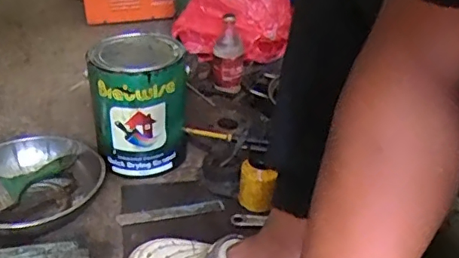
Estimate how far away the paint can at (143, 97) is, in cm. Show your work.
Edge pixels: (137, 32), (137, 178)
Real size ≈ 25.5 cm
Size in pixels = 178 − 32 = 146 px
Focal length ≈ 530 px
Distance = focal length × real size / size in pixels = 530 × 25.5 / 146 = 92.6 cm
